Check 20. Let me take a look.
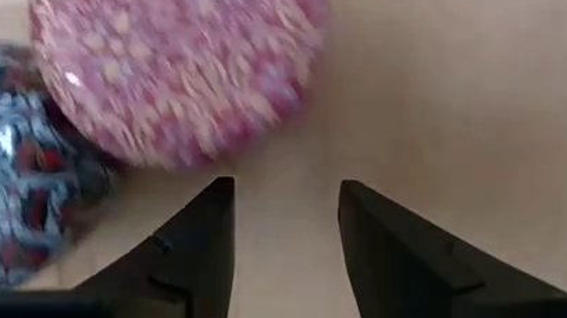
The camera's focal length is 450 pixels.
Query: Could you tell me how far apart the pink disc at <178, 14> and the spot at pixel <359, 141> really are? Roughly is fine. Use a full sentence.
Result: From the pink disc at <178, 14> to the spot at pixel <359, 141> it is 0.06 meters.
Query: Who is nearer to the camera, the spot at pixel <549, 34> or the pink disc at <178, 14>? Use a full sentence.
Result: Between the spot at pixel <549, 34> and the pink disc at <178, 14>, the one more in the foreground is the pink disc at <178, 14>.
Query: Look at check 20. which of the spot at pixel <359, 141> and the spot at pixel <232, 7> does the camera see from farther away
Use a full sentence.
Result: Out of the spot at pixel <359, 141> and the spot at pixel <232, 7>, the one further from the camera is the spot at pixel <359, 141>.
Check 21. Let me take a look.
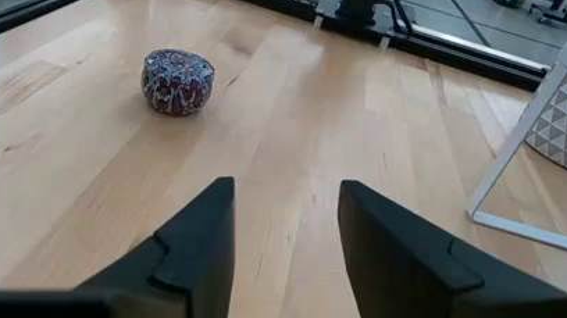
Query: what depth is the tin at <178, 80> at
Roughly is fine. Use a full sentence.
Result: From the lens, the tin at <178, 80> is about 0.36 meters away.
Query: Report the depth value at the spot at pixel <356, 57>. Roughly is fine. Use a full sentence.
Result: As far as I can tell, the spot at pixel <356, 57> is 0.63 meters from the camera.
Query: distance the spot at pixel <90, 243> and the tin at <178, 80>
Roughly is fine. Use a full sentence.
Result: The distance separating the spot at pixel <90, 243> and the tin at <178, 80> is roughly 0.16 meters.
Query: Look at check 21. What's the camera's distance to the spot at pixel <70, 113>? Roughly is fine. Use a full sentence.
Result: From where the picture was taken, the spot at pixel <70, 113> is about 0.34 meters away.
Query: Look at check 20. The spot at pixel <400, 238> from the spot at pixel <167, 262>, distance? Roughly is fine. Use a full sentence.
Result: From the spot at pixel <400, 238> to the spot at pixel <167, 262> it is 0.04 meters.
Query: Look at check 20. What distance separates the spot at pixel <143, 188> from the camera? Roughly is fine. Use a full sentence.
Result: Along the camera's viewing axis, the spot at pixel <143, 188> is 0.13 meters out.
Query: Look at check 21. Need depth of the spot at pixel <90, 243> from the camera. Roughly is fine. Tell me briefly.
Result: The depth of the spot at pixel <90, 243> is 0.25 meters.
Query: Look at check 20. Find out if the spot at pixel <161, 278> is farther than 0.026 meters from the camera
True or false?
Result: true
